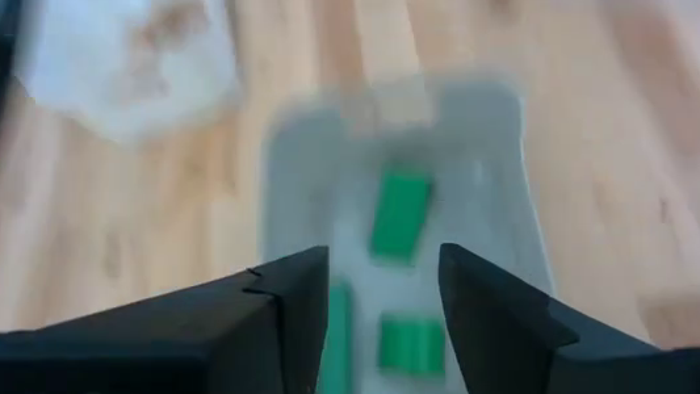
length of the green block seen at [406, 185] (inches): 2
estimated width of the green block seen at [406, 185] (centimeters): 3
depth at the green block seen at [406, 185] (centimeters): 27
